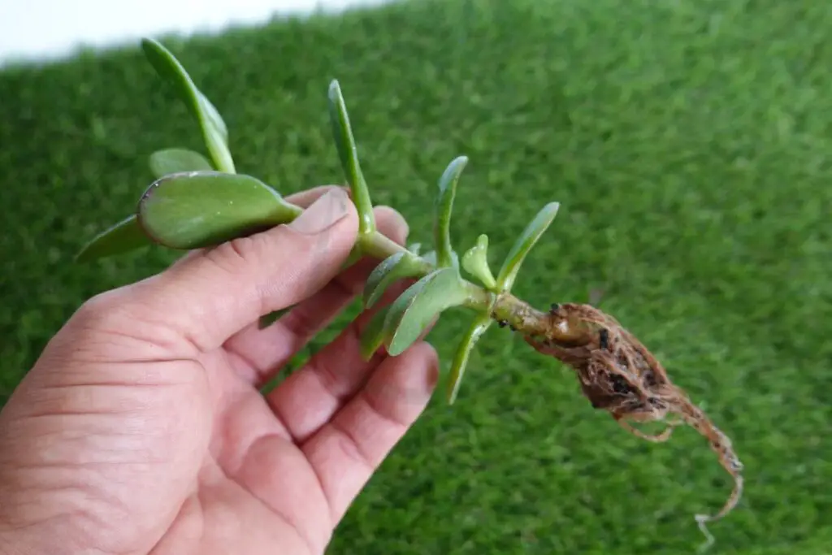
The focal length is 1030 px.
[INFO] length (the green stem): 7 centimetres
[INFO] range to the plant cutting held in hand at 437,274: 23 centimetres
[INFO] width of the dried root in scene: 2 centimetres
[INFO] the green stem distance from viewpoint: 25 centimetres
